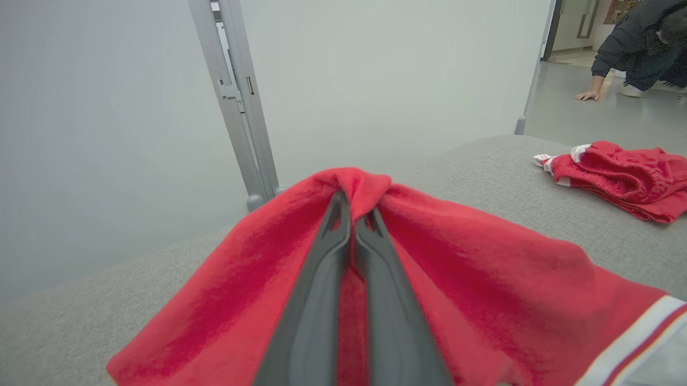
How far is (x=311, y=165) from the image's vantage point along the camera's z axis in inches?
26.42

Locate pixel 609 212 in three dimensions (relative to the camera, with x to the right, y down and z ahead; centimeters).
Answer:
(31.3, 3.3, 29.2)

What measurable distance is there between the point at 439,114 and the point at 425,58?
18.1cm

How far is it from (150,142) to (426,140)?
716 millimetres

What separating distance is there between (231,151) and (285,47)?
24.3cm

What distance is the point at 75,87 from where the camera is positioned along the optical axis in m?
0.399

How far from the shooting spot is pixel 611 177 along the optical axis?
0.309 metres

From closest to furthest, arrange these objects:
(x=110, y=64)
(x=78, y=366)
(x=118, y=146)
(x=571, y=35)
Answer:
(x=78, y=366) → (x=110, y=64) → (x=118, y=146) → (x=571, y=35)

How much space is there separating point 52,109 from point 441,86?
85.6cm

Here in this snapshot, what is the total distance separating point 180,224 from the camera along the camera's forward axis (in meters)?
0.578

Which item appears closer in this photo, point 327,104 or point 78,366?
point 78,366

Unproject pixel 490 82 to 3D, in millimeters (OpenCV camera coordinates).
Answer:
(487, -336, 846)

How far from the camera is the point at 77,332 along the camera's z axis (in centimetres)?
20.8

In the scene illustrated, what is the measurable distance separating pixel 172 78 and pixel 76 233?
360mm

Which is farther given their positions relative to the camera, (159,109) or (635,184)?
(159,109)

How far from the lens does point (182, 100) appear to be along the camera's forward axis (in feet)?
1.576

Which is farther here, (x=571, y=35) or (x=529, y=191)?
(x=571, y=35)

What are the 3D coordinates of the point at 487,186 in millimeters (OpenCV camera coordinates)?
(198, 3, 354)

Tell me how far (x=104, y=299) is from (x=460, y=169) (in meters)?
0.466

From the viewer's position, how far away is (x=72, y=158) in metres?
0.437

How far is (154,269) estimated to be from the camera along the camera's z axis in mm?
273

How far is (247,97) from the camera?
0.532m

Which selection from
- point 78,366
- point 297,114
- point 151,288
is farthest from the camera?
point 297,114
